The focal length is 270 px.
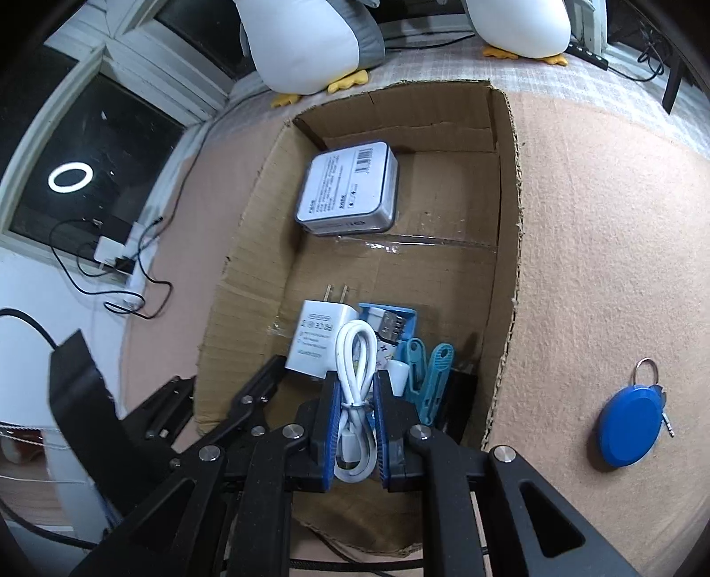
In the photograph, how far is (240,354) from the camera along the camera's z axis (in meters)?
0.190

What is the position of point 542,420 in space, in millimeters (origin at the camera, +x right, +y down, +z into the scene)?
(109, 66, 124)

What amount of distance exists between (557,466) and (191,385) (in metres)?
0.252

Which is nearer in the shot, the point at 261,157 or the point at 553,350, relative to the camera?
the point at 553,350

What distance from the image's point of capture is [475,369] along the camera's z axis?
0.144 m

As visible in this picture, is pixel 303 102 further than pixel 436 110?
Yes

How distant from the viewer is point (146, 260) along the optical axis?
1.232 feet

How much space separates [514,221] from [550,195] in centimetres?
8.9

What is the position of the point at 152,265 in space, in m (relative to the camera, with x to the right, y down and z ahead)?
(-0.357, -0.075, 0.380)

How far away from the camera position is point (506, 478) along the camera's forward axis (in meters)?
0.054

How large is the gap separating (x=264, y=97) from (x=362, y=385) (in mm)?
497

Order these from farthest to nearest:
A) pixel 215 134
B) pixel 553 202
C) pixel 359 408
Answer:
pixel 215 134 → pixel 553 202 → pixel 359 408

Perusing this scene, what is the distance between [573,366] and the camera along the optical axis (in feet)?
0.398

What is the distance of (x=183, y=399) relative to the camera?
159 millimetres

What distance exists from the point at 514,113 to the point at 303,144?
189mm

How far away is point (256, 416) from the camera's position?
5.74 inches

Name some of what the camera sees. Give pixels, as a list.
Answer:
- cardboard box (506, 249)

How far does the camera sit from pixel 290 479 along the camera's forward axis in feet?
0.210
